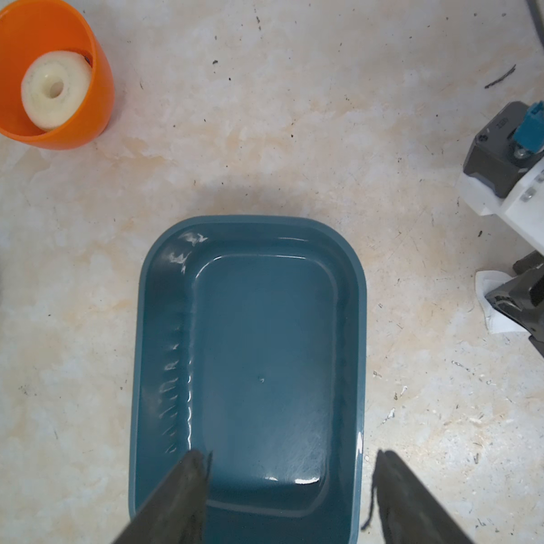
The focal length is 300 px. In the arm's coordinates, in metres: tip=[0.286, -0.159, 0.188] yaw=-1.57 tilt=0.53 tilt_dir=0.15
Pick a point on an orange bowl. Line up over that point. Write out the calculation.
Orange bowl: pixel (36, 27)
Where the gripper would land: (298, 362)
Offset right in the image ≈ -0.216 m
Offset up in the image ≈ 0.267 m
Image right, in the arm's axes = (cos(yaw), sin(yaw)) = (cos(-1.57), sin(-1.57)) = (0.001, -1.000)
Image up, in the arm's axes = (-sin(yaw), cos(yaw)) = (1.000, 0.001)
Move = offset right × image right + offset up × image up = -0.216 × (0.001, -1.000) + 0.267 × (1.000, 0.001) = (0.267, 0.216) m
New position = tip + move = (0.286, -0.159) + (0.267, 0.216) = (0.553, 0.057) m
Length of the move = √(0.267² + 0.216²) = 0.343 m
Already lined up (within 0.02 m)? 0.343 ≥ 0.02, so no
